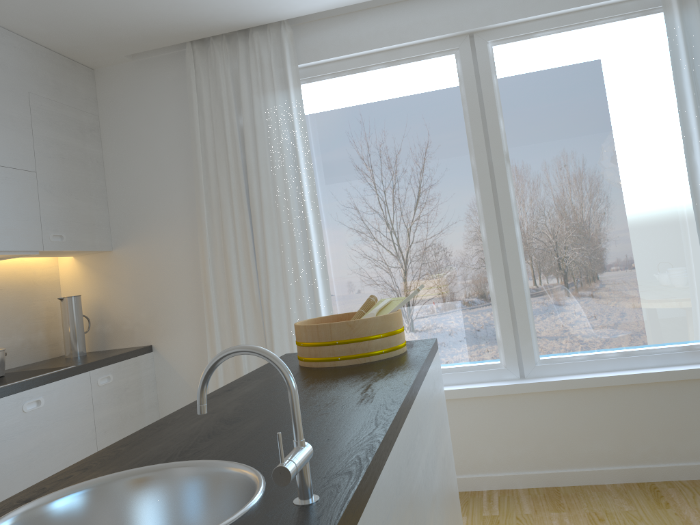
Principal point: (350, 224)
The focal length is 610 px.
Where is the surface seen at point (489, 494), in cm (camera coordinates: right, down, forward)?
(72, 140, 313)

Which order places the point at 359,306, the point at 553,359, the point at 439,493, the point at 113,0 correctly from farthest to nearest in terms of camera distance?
the point at 359,306 → the point at 553,359 → the point at 113,0 → the point at 439,493

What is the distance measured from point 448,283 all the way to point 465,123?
90cm

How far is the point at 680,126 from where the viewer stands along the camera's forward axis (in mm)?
3052

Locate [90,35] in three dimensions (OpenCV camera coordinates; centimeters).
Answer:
(-143, -104, 333)

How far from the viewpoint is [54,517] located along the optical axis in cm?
96

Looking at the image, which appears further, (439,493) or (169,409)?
(169,409)

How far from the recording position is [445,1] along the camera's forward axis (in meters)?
3.36

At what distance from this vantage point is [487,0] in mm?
3306

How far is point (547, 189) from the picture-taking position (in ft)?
10.8

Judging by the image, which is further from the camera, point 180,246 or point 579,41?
point 180,246

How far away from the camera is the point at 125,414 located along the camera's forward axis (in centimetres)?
330

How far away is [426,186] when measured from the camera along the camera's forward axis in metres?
3.43

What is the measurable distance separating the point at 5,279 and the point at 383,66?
2.45m

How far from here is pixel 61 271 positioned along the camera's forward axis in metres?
3.81

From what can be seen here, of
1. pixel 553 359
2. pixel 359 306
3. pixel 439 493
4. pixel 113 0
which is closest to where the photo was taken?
pixel 439 493

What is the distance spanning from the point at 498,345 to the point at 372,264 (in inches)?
32.5

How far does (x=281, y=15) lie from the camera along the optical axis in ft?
11.1

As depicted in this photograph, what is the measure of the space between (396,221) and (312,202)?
491mm

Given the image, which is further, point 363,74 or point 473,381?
point 363,74

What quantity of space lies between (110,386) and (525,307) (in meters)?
2.25

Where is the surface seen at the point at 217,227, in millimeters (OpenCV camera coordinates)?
(-771, 21, 3526)

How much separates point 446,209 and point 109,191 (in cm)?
207
